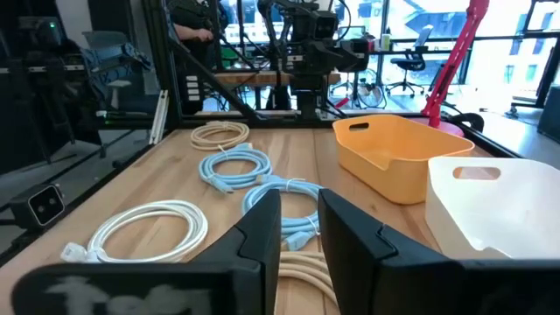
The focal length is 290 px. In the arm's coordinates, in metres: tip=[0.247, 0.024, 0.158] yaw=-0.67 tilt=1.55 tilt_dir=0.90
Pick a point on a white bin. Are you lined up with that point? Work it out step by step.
White bin: at (493, 218)
Going straight down, the gripper lands: below the image
Error right in the image ≈ 0.255 m
Error up in the image ≈ 0.212 m
Image right, in the arm's axes = (cos(yaw), sin(yaw)) = (cos(-0.67), sin(-0.67)) = (0.784, -0.621)
Image up, in the arm's axes = (-sin(yaw), cos(yaw)) = (0.621, 0.784)
Move = error right × image right + error up × image up = 0.255 × (0.784, -0.621) + 0.212 × (0.621, 0.784) = (0.332, 0.008) m
New position = tip + move = (0.247, 0.024) + (0.332, 0.008) = (0.579, 0.032) m
Length of the move = √(0.332² + 0.008²) = 0.332 m
Lined up (within 0.02 m)? 0.332 ≥ 0.02, so no
